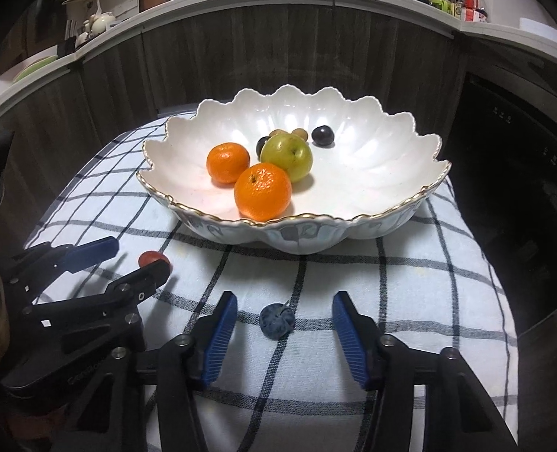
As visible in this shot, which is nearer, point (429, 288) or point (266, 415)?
point (266, 415)

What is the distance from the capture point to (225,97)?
0.62m

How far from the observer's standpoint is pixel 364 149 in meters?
0.26

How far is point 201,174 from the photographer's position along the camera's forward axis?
23.2 cm

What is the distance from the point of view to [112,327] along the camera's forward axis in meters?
0.07

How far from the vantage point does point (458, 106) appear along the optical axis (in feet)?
1.48

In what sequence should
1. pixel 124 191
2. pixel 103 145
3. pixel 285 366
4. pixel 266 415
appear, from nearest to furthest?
pixel 266 415
pixel 285 366
pixel 124 191
pixel 103 145

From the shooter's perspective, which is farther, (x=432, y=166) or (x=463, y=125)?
(x=463, y=125)

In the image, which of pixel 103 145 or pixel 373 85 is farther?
pixel 103 145

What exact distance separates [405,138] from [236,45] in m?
0.57

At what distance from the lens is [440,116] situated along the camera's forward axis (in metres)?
0.53

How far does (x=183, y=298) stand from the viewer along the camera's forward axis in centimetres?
14.6

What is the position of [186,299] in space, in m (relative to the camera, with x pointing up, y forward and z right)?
(-0.051, 0.146, -0.065)

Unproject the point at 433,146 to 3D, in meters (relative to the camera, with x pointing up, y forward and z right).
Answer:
(0.076, 0.170, 0.144)

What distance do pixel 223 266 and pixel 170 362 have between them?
0.10 meters

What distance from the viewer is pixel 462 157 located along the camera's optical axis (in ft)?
1.58

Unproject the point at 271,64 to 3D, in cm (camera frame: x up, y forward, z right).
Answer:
(46.0, 53.3, -2.3)

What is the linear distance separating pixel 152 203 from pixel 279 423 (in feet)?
0.76

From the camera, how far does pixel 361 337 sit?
0.08 meters

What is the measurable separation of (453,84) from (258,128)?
2.120 ft

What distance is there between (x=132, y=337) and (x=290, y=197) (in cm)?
14.1

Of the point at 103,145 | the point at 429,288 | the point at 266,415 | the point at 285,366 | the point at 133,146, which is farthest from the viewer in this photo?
the point at 103,145

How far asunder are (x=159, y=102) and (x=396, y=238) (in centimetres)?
82.6
